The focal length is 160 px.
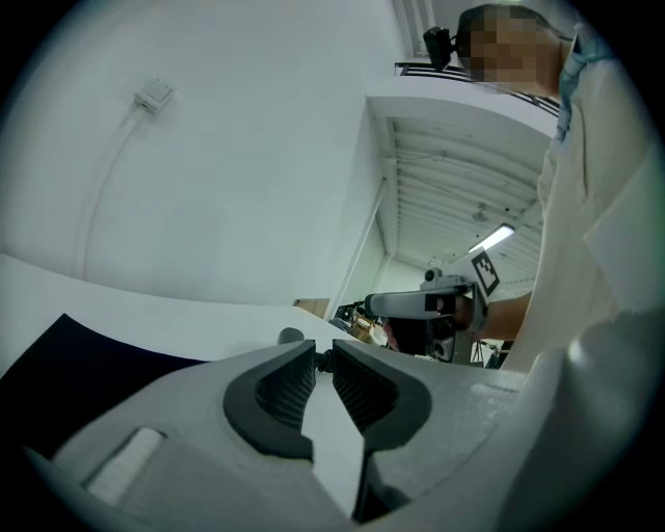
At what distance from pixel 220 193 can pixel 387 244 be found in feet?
12.975

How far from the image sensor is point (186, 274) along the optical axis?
42.0cm

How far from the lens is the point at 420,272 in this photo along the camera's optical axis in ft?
13.056

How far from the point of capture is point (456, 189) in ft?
5.266

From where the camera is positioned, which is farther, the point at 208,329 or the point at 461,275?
the point at 208,329

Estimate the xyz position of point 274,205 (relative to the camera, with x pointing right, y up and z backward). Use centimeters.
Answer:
(-25.1, 26.5, -66.9)

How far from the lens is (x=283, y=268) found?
2.831 ft

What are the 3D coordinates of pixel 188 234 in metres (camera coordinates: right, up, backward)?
(-0.449, 0.092, -0.395)

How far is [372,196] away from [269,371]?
2.021 m

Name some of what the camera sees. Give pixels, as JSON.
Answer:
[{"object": "bag", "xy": [92, 357]}]

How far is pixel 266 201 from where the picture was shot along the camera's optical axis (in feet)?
2.039

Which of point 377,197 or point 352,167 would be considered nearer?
point 352,167

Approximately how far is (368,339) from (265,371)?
2882mm

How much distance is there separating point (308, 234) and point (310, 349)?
2.972 ft

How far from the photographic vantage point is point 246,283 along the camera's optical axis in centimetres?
66.7

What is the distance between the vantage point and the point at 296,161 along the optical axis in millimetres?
678

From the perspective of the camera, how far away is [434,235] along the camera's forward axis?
2.887m

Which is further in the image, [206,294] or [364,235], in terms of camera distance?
[364,235]
